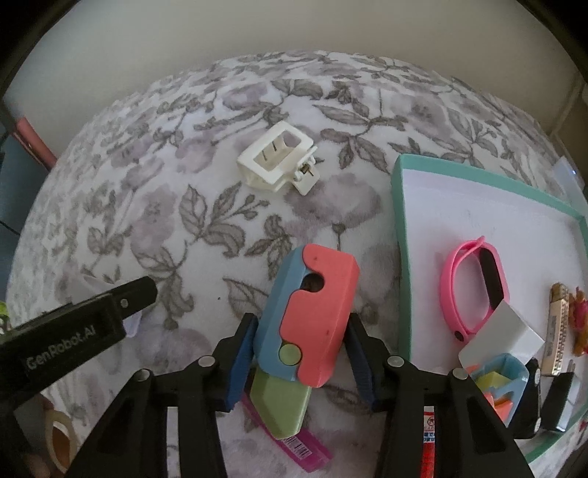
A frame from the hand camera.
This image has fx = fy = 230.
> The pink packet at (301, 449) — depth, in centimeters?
Looks like 9.3 cm.
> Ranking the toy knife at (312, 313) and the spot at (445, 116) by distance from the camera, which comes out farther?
It would be the spot at (445, 116).
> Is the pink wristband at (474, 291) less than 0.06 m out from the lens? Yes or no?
No.
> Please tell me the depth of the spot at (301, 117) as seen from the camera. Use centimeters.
Roughly 19.4 cm from the viewpoint.
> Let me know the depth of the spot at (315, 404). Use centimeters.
11.1 cm, roughly.
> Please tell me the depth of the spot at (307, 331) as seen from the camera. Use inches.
Looks like 3.9 in.
